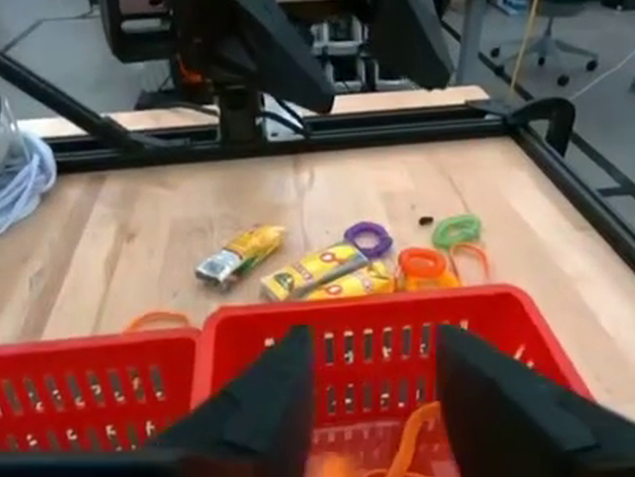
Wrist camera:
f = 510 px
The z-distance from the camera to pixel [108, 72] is 3.149 meters.
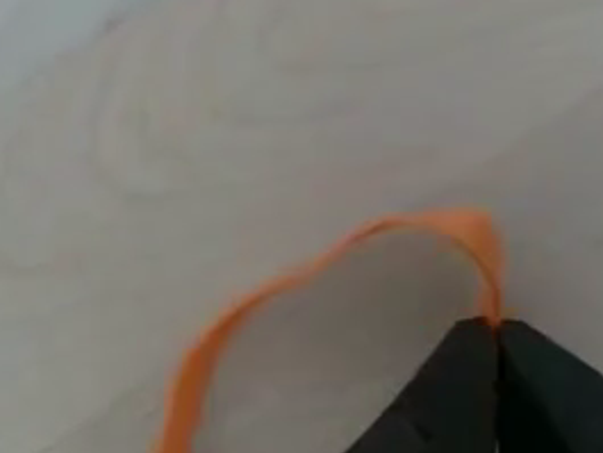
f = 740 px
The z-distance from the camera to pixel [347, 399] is 0.113 meters.
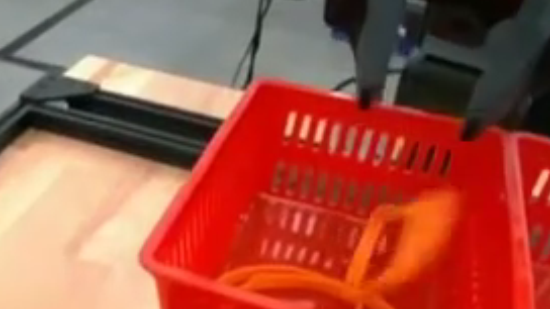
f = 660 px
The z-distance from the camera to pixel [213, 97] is 0.710 meters.
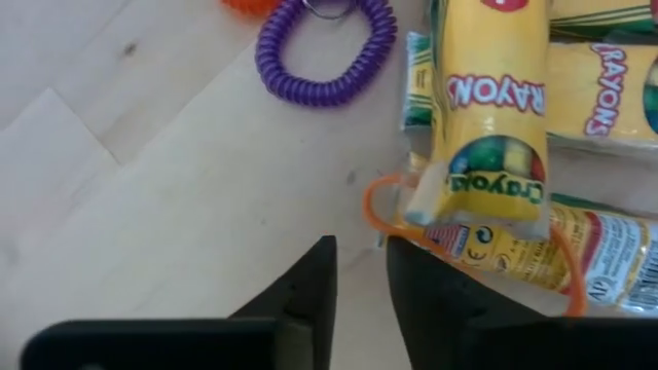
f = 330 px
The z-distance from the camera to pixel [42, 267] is 0.142 meters.
